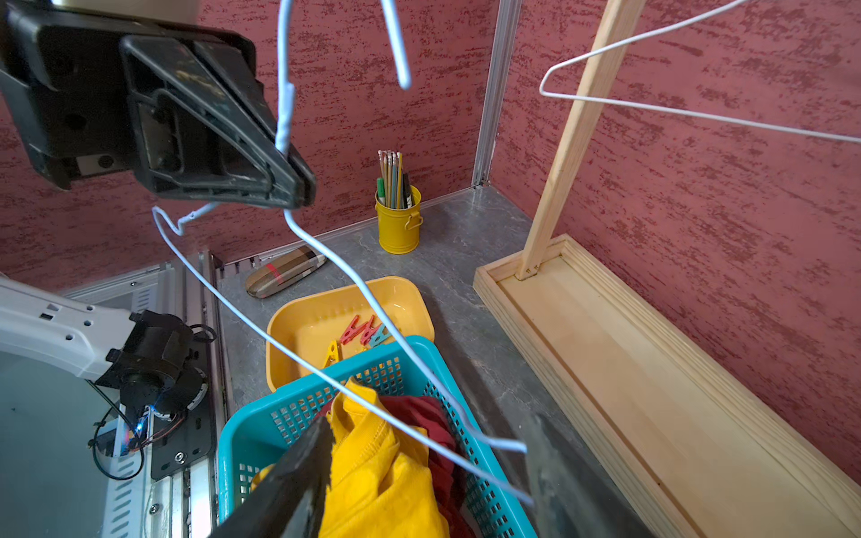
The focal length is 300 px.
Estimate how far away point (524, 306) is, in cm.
58.3
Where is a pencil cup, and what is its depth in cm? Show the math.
Position in the image: (399, 221)
Edges: (378, 222), (422, 218)
Size in the image = √((422 − 378)² + (222 − 218)²) = 44 px
True size ≈ 9.2 cm
Depth = focal length × true size ÷ size in the image = 300 × 9.2 ÷ 44 = 62.7 cm
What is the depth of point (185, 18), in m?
0.15
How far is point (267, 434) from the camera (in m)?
0.37
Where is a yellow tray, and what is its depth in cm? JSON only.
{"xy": [312, 320], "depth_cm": 53.2}
